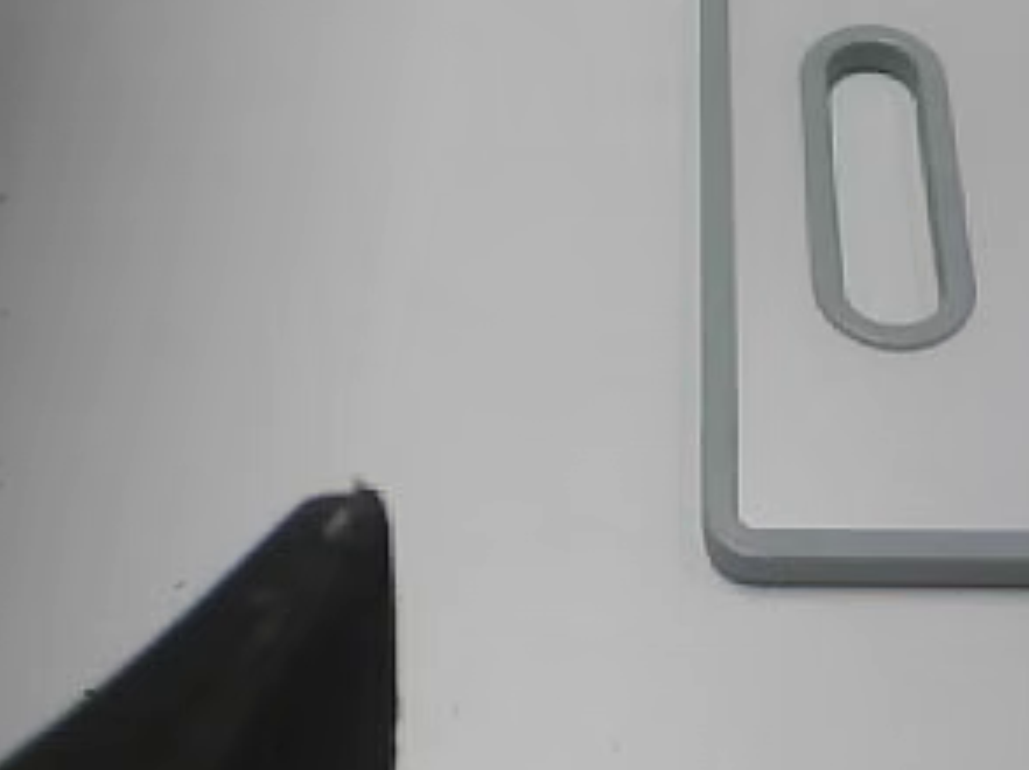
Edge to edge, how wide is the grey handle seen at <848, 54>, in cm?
4.0 centimeters.
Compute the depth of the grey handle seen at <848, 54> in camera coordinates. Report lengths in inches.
19.4 inches.
